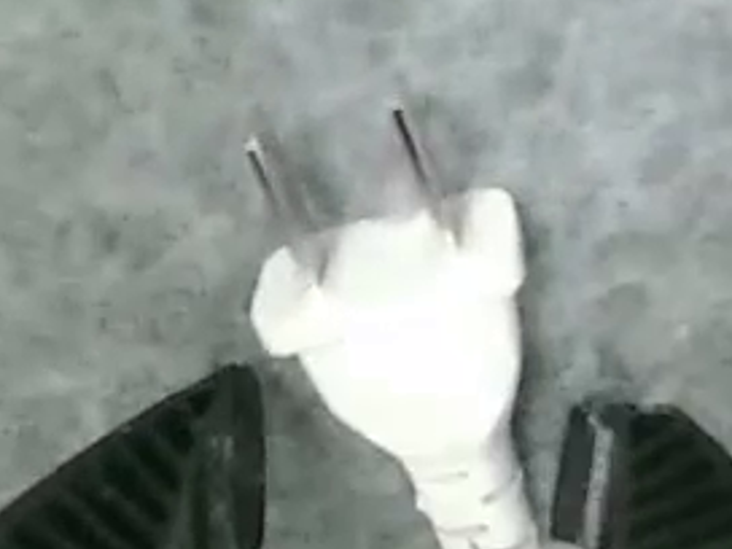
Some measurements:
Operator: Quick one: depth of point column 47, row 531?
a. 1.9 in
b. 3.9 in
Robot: b
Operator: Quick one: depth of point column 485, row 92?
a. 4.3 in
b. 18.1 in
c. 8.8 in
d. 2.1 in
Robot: a
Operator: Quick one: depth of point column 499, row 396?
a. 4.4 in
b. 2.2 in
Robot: a
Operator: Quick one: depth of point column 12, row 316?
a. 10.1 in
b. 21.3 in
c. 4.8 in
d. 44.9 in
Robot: c
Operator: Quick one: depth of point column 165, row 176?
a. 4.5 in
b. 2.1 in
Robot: a
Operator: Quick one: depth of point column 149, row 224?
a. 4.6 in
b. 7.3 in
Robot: a
